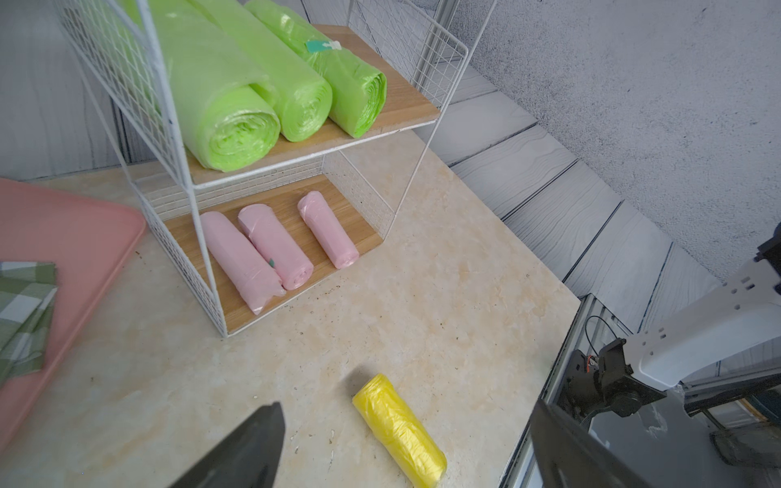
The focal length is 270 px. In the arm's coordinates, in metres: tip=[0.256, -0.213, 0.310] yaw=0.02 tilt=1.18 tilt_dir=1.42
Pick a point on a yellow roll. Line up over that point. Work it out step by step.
Yellow roll: at (397, 428)
Spot straight below the gripper: (303, 469)
Offset right in the image ≈ 0.096 m
Offset up in the image ≈ 0.038 m
Image right, in the arm's axes = (cos(yaw), sin(yaw)) = (cos(0.02), sin(0.02)) = (1.000, 0.020)
Image up, in the arm's axes = (-sin(yaw), cos(yaw)) = (-0.020, 1.000)
Move = offset right × image right + offset up × image up = 0.096 × (1.000, 0.020) + 0.038 × (-0.020, 1.000) = (0.095, 0.040) m
New position = tip + move = (0.256, -0.213) + (0.095, 0.040) = (0.351, -0.173) m
Distance to move = √(0.095² + 0.040²) = 0.103 m
Already lined up (within 0.02 m)? 0.103 ≥ 0.02, so no
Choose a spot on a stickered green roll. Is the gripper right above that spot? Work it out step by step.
Stickered green roll: at (356, 80)
Spot straight below the gripper: (303, 469)
Offset right in the image ≈ -0.040 m (as if seen from straight overhead; perspective puts the point's pixel right of the landing spot)
Offset up in the image ≈ 0.223 m
Image right, in the arm's axes = (cos(yaw), sin(yaw)) = (cos(0.02), sin(0.02)) = (1.000, 0.020)
Image up, in the arm's axes = (-sin(yaw), cos(yaw)) = (-0.020, 1.000)
Move = offset right × image right + offset up × image up = -0.040 × (1.000, 0.020) + 0.223 × (-0.020, 1.000) = (-0.044, 0.222) m
New position = tip + move = (0.256, -0.213) + (-0.044, 0.222) = (0.212, 0.009) m
Distance to move = √((-0.044)² + 0.222²) = 0.226 m
Lined up (within 0.02 m)? 0.226 ≥ 0.02, so no
